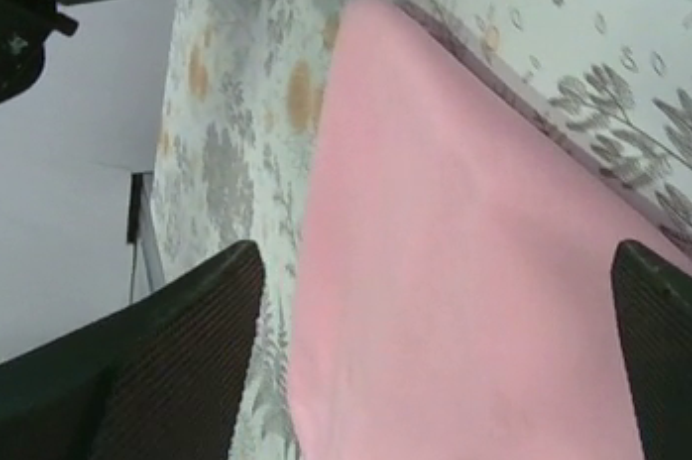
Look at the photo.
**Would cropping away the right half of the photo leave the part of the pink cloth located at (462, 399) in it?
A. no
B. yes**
A

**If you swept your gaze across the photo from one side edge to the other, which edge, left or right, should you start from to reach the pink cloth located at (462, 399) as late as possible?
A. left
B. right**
A

